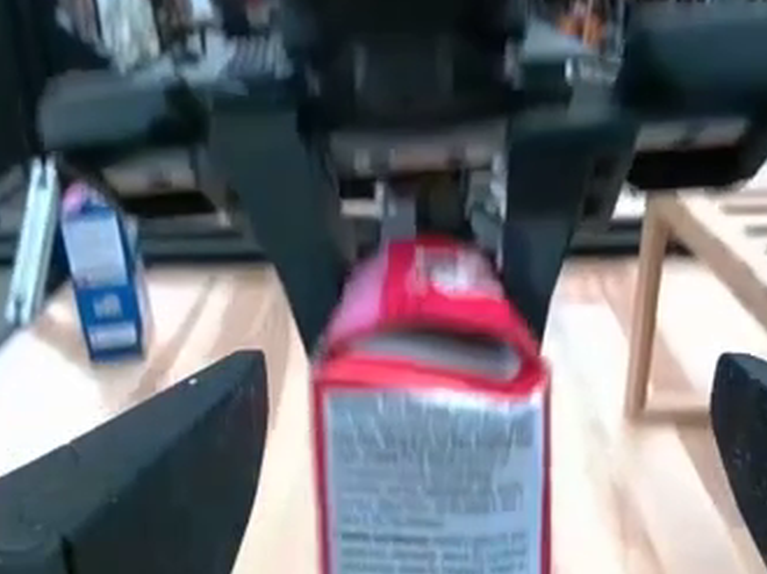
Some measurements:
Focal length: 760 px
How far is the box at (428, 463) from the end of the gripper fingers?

0.016 meters.

